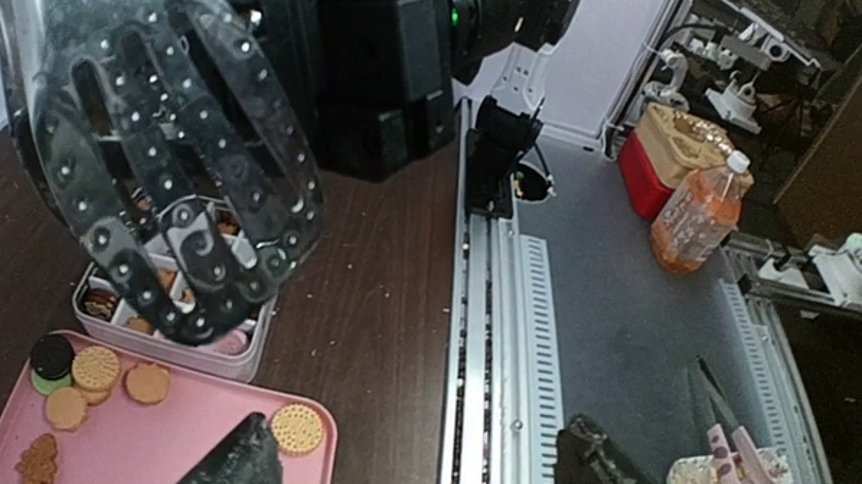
If the camera pans right, will the pink tray at 133,450 drift toward the middle of the frame? Answer: no
Which side of the round golden cookie at 296,421 would you tap to send it toward the middle of the picture, right or left? Answer: left
